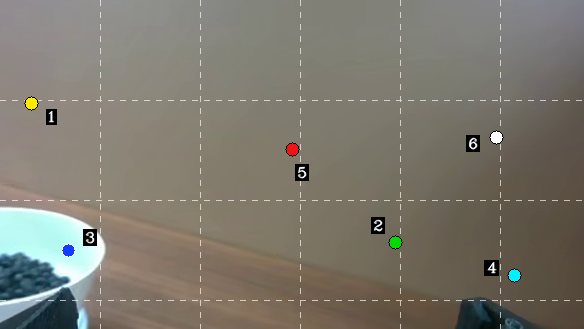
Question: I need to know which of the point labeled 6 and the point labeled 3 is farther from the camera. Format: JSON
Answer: {"value": "point labeled 6"}

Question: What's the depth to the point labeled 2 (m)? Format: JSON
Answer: {"value_m": 0.634}

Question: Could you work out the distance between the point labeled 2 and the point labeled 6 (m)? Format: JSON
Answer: {"value_m": 0.212}

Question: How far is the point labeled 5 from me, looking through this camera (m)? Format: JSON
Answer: {"value_m": 0.618}

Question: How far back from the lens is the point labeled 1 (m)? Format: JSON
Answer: {"value_m": 0.646}

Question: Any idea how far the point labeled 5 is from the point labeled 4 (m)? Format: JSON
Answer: {"value_m": 0.391}

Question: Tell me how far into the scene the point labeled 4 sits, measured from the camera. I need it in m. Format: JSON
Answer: {"value_m": 0.626}

